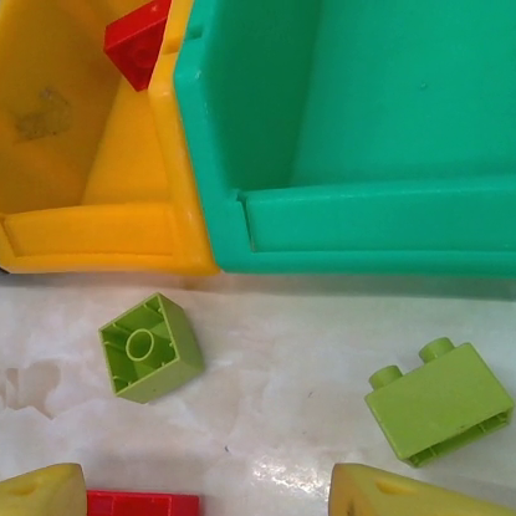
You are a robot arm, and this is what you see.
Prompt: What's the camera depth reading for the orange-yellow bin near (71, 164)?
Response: I'd say 0.261 meters.

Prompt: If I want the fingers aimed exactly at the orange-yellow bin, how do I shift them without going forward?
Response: Shift it 0.071 meters left and 0.026 meters up.

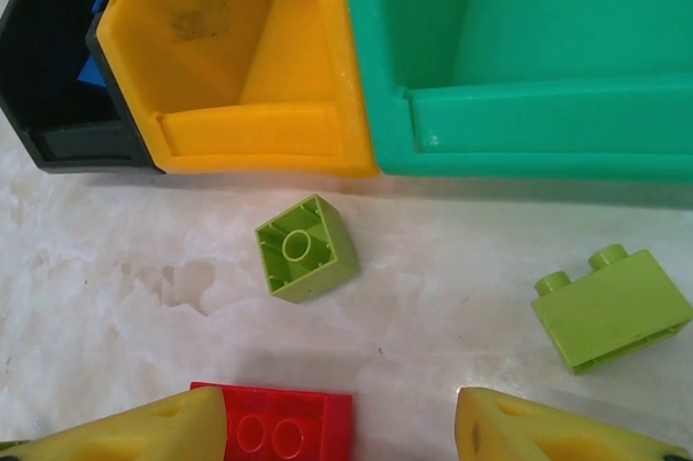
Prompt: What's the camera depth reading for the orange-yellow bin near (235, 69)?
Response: I'd say 0.247 meters.

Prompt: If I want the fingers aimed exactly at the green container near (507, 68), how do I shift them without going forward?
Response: Shift it 0.067 meters right and 0.056 meters up.

